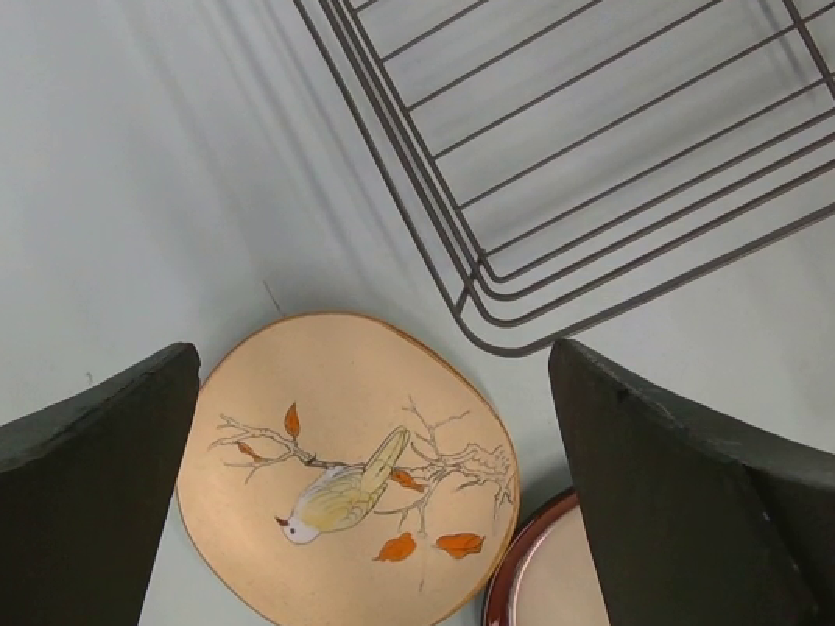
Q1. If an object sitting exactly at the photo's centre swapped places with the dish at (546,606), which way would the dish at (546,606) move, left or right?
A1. left

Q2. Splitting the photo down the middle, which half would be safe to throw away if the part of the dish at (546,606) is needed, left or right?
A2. left

